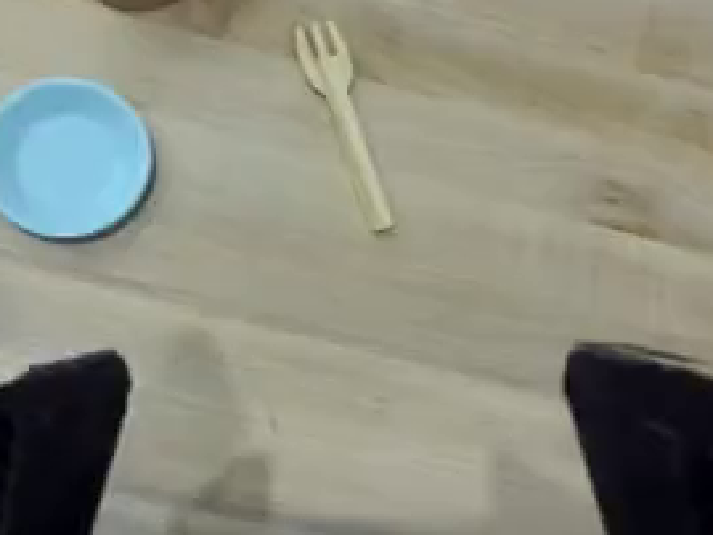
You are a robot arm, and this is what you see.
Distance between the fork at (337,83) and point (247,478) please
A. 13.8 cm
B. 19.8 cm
B
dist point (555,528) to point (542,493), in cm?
1.7 cm
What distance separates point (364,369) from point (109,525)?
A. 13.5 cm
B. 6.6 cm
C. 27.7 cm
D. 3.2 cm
A
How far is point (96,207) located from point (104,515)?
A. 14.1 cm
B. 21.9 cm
A
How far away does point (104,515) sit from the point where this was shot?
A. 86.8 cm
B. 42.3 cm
B
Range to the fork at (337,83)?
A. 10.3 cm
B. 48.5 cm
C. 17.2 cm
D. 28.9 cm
B
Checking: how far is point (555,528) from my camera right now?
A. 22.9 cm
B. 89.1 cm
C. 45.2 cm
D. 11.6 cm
C
